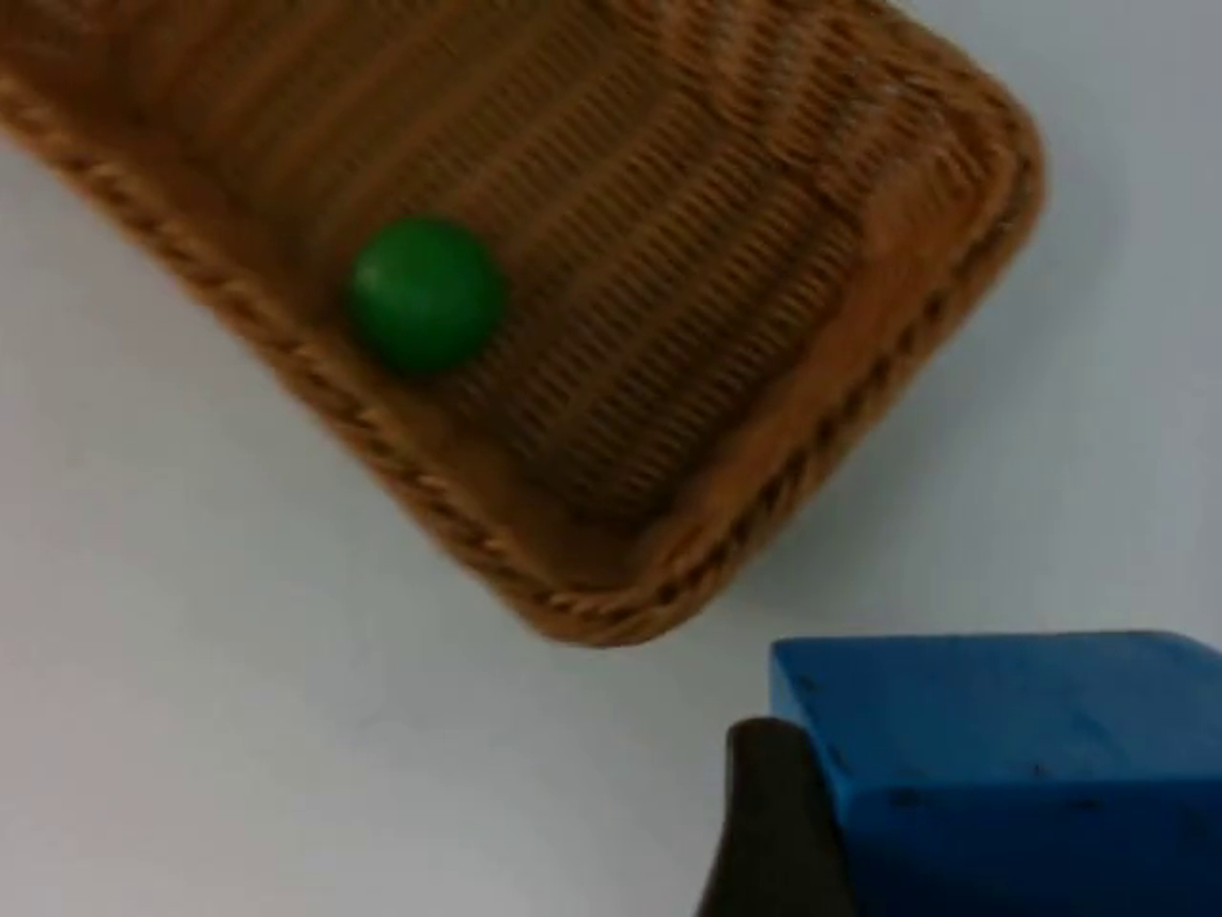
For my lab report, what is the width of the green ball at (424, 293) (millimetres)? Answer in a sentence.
The true width of the green ball at (424, 293) is 44 millimetres.
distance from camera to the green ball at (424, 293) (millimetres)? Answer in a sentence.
The green ball at (424, 293) has a depth from the camera of 320 millimetres.
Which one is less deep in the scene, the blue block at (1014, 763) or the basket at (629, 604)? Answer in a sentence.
In this photo, of the blue block at (1014, 763) and the basket at (629, 604), the one closer to the camera is the blue block.
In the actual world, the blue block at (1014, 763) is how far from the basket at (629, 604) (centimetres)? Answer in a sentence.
The distance of the blue block at (1014, 763) from the basket at (629, 604) is about 17.5 centimetres.
